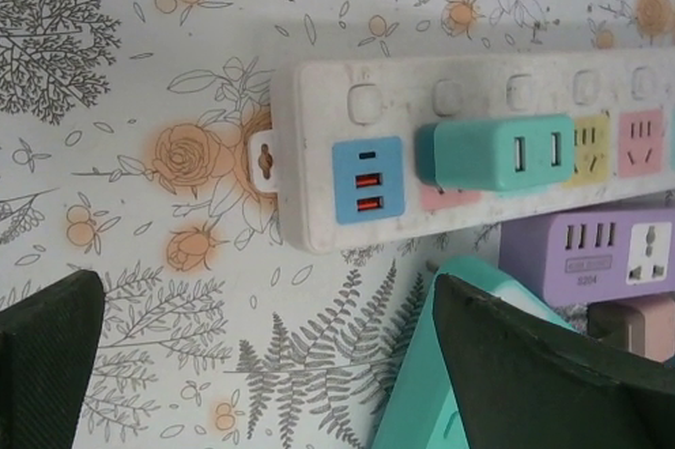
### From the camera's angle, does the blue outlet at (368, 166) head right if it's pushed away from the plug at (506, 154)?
no

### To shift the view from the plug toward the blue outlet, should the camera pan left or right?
left

